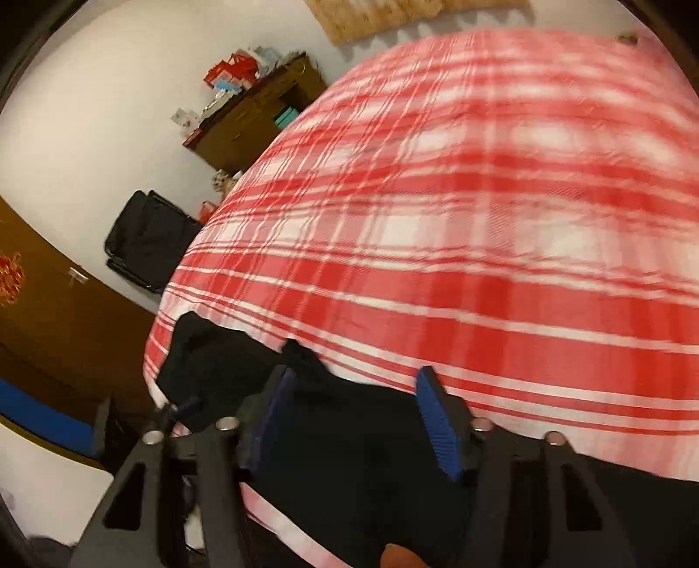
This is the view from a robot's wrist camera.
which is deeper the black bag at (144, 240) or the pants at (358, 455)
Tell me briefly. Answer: It would be the black bag.
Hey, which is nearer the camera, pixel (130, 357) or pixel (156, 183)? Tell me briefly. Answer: That's pixel (130, 357).
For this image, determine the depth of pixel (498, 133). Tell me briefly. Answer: Roughly 267 millimeters from the viewpoint.
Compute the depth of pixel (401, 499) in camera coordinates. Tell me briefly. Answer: It's about 150 millimeters away.
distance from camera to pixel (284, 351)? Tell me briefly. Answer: 248 millimeters or so.
